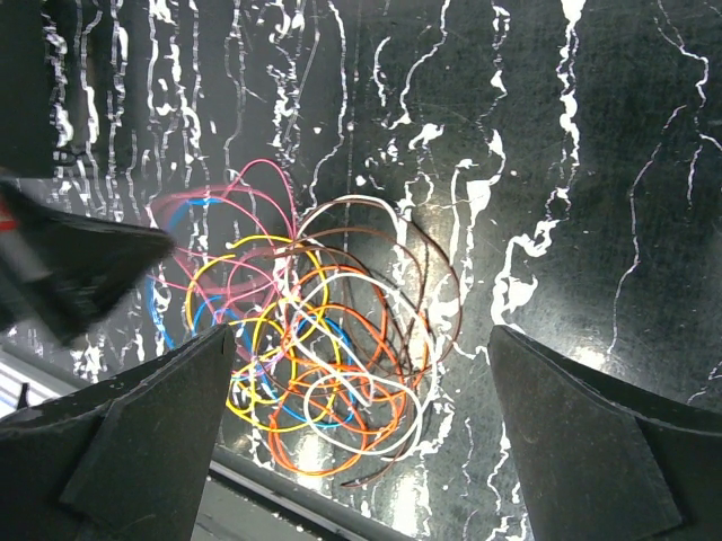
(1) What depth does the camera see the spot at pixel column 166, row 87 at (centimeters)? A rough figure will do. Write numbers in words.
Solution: Thirty-seven centimetres.
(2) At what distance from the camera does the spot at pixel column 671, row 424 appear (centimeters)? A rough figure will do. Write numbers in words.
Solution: Seven centimetres.
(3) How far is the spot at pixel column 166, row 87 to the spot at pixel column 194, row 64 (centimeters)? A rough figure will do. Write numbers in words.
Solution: Four centimetres.
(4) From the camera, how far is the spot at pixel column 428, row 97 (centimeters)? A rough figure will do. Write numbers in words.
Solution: Twenty-six centimetres.
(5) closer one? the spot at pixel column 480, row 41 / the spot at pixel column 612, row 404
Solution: The spot at pixel column 612, row 404.
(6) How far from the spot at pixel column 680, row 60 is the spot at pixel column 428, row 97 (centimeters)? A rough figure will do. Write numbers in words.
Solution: Twelve centimetres.
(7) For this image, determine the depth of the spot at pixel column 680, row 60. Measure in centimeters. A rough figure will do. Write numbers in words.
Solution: Twenty centimetres.
